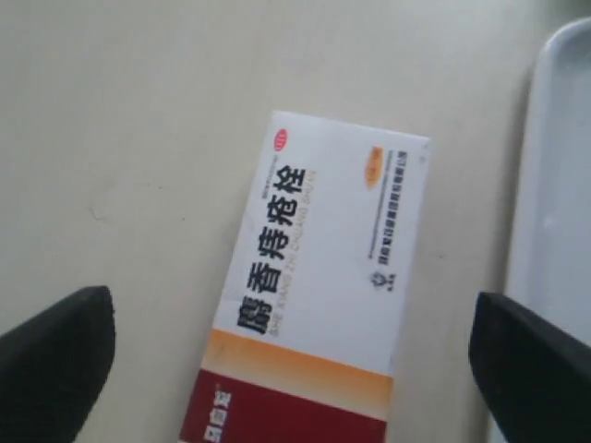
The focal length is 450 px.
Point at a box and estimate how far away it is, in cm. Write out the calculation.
Pixel: (324, 276)
Edge pixels: (227, 276), (402, 303)
Size in the image = sqrt((402 - 227)**2 + (303 - 276)**2) = 177 px
Actual size ~ 5.3 cm
Distance from the camera = focal length * actual size / size in the image = 450 * 5.3 / 177 = 13.5 cm
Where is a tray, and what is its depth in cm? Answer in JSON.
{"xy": [554, 185], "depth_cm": 17.8}
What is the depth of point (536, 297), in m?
0.166
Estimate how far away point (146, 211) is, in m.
0.195
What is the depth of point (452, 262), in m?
0.175
